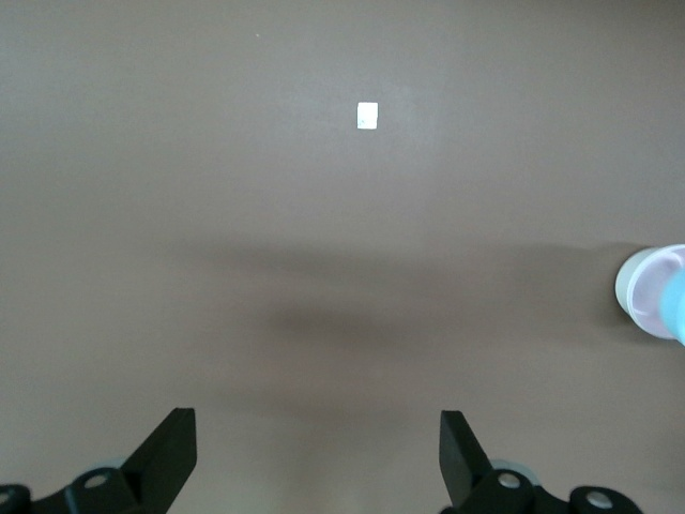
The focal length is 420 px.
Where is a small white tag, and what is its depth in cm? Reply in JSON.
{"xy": [367, 116], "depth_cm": 51.4}
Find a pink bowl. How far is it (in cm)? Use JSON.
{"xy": [642, 290], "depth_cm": 51.3}
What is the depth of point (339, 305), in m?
0.57
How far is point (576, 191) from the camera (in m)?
0.53
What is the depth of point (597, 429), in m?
0.60
